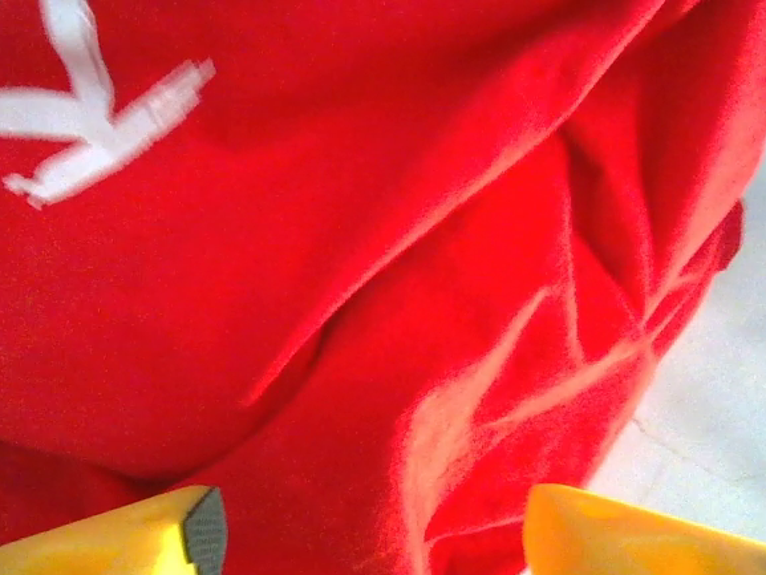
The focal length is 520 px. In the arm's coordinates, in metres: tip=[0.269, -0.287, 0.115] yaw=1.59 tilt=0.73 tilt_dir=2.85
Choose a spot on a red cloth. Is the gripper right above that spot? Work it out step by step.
Red cloth: at (380, 299)
Going straight down, the gripper lands at: (339, 497)
Gap right in the image ≈ 0.008 m
Gap up in the image ≈ 0.047 m
Image right, in the arm's axes = (cos(yaw), sin(yaw)) = (cos(1.59), sin(1.59)) = (-0.019, 1.000)
Image up, in the arm's axes = (-sin(yaw), cos(yaw)) = (-1.000, -0.019)
Move = gap right · image right + gap up · image up = 0.008 · (-0.019, 1.000) + 0.047 · (-1.000, -0.019) = (-0.047, 0.007) m
Goal = tip + move = (0.269, -0.287) + (-0.047, 0.007) = (0.222, -0.280) m
Length of the move = √((-0.047)² + 0.007²) = 0.048 m
Lined up (within 0.02 m)? 0.048 ≥ 0.02, so no
